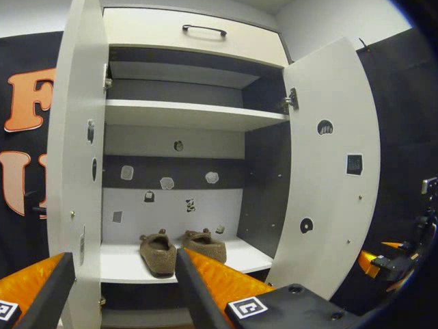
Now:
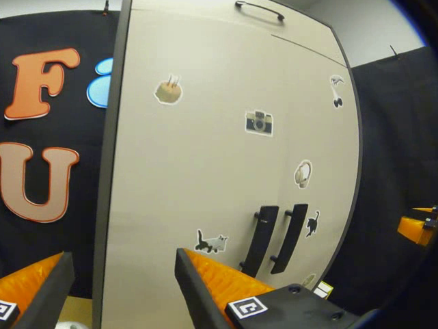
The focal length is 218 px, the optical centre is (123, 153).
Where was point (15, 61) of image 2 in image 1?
[10, 79]
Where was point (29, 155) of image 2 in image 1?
[27, 162]
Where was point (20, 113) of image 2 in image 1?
[17, 126]
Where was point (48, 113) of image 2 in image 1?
[41, 125]
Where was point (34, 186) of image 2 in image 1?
[32, 189]
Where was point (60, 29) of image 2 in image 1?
[48, 50]
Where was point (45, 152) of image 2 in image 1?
[41, 158]
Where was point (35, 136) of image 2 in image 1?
[32, 145]
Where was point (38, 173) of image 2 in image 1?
[35, 177]
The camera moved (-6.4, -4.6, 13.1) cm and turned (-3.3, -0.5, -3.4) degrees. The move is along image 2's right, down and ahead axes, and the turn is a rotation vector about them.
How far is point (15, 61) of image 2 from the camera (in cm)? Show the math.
In image 1: (10, 79)
Lens distortion: too large to triangulate
Depth by eye ≈ 77.0 cm
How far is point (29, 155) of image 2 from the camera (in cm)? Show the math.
In image 1: (27, 162)
Lens distortion: too large to triangulate
Depth by eye ≈ 75.4 cm
